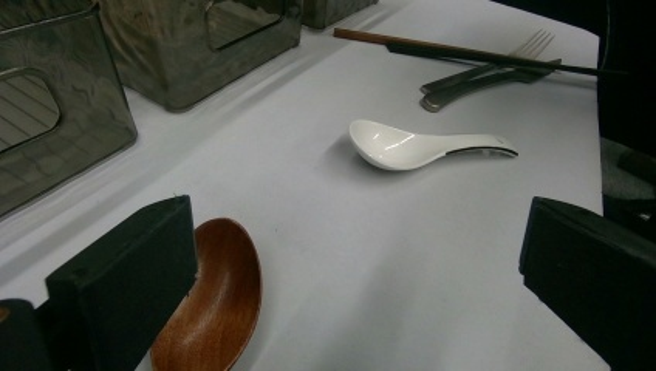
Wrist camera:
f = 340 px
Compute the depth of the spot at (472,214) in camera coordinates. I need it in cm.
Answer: Roughly 19.9cm
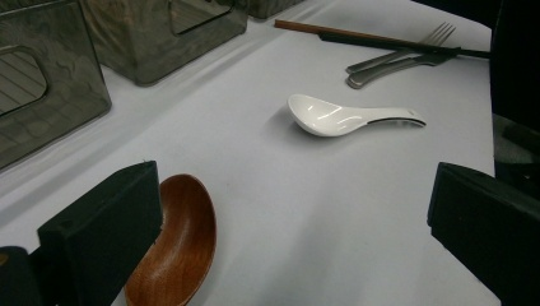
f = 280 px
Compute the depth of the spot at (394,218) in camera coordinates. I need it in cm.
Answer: Roughly 17.4cm
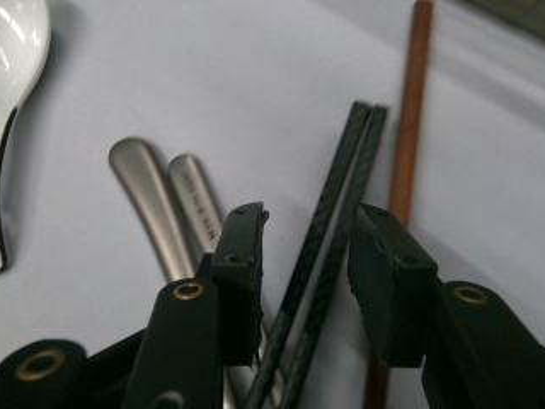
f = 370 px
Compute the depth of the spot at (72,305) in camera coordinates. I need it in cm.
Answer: Roughly 13.3cm
